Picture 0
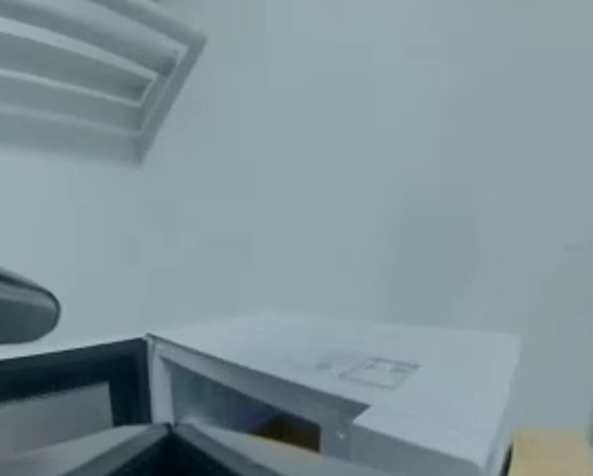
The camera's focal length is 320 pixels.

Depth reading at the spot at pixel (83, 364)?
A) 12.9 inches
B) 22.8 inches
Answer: A
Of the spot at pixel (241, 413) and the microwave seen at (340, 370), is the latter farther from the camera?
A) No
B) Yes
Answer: A
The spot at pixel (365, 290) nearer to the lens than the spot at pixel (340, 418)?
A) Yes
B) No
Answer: B
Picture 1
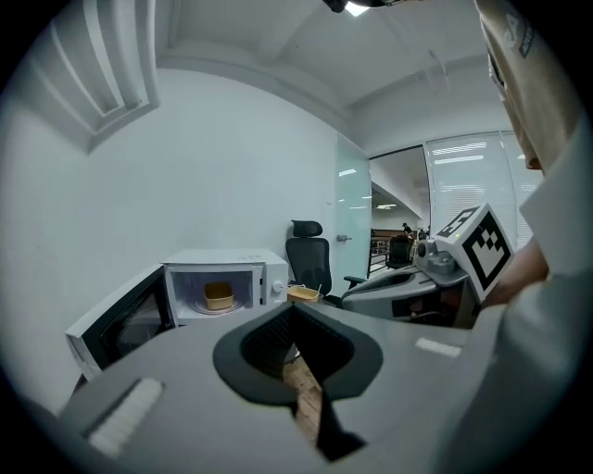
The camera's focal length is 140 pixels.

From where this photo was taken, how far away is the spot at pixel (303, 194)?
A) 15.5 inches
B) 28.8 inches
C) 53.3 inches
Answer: C
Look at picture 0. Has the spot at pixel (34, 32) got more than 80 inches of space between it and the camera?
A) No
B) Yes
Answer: A
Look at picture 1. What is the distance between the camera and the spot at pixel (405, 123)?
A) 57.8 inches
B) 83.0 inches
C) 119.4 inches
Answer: A
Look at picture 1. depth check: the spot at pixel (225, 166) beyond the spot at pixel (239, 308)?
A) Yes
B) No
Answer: A
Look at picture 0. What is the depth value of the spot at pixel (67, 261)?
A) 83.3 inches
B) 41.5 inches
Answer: B
